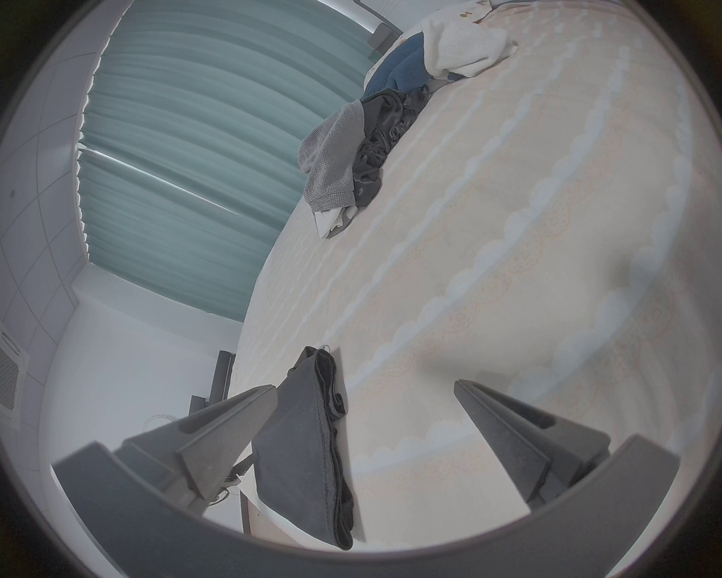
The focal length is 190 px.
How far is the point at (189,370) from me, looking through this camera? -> 192.3 centimetres
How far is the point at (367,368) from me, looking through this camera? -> 17.1 centimetres
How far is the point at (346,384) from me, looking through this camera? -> 18.5 centimetres
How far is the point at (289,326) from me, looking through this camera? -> 39.0 centimetres
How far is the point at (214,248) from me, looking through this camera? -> 165.8 centimetres
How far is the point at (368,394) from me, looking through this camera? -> 15.7 centimetres
